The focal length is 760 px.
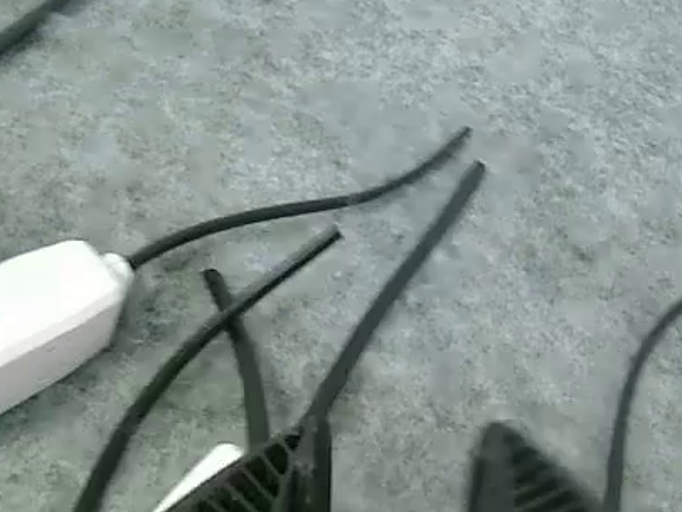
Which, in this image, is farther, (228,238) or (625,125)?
(625,125)

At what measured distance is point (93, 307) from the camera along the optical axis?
0.561 feet

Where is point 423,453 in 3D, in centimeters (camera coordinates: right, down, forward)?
(2.1, 5.2, 19.5)

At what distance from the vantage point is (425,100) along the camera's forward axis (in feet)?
0.906

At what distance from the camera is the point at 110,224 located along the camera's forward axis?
8.36 inches

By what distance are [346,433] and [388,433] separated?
0.011 m

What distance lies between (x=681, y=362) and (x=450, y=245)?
83 millimetres

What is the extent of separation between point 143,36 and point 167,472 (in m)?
0.147

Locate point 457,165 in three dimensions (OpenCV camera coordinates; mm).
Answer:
(40, -31, 261)

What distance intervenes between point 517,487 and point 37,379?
0.371 feet

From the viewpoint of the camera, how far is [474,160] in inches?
10.39

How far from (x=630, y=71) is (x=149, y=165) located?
20.8cm

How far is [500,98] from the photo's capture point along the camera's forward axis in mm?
287

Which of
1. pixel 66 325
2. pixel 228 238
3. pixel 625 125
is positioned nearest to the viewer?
pixel 66 325

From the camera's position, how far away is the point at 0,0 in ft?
0.821

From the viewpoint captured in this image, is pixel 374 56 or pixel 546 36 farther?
pixel 546 36

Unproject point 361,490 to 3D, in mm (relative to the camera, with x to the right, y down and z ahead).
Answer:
(5, 58, 185)

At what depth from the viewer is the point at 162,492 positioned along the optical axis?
0.576ft

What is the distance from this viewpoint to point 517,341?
8.79 inches

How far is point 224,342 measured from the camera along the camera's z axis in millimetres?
200

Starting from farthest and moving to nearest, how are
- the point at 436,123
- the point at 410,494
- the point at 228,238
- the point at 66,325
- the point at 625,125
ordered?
1. the point at 625,125
2. the point at 436,123
3. the point at 228,238
4. the point at 410,494
5. the point at 66,325

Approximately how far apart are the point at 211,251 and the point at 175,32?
0.088 metres
